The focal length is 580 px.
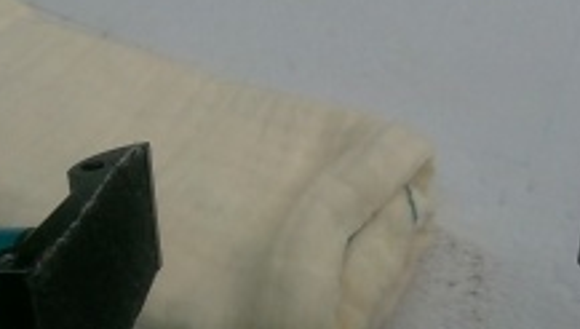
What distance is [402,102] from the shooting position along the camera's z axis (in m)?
0.18

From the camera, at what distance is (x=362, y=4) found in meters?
0.21

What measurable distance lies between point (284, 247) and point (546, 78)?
0.12 meters

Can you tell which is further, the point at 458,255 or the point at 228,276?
the point at 458,255

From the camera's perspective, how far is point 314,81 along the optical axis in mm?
189

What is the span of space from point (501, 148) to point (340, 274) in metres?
0.07

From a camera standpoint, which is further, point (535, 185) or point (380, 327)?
point (535, 185)

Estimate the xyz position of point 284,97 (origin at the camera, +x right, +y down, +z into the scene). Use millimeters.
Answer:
(-1, -18, 161)

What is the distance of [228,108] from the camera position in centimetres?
15.9

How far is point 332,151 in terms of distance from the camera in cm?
14.4

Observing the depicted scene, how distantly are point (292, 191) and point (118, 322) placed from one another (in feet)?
0.21

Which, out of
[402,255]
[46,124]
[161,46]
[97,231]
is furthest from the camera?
[161,46]

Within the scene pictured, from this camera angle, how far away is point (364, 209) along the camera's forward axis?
0.424 ft

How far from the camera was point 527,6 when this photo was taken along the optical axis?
0.677 ft

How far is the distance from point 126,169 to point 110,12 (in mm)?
143

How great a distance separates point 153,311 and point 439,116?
4.02 inches

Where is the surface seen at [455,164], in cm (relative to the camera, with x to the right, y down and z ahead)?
(4.8, 0.0, 16.6)

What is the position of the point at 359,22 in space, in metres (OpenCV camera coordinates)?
(0.025, -0.050, 0.205)

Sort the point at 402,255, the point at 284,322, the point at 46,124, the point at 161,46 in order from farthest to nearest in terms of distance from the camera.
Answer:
the point at 161,46, the point at 46,124, the point at 402,255, the point at 284,322

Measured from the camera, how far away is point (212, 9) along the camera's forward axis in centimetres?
21.4

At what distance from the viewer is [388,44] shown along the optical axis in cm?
19.8

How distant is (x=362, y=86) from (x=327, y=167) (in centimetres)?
5.7

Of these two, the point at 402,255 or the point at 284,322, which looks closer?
the point at 284,322
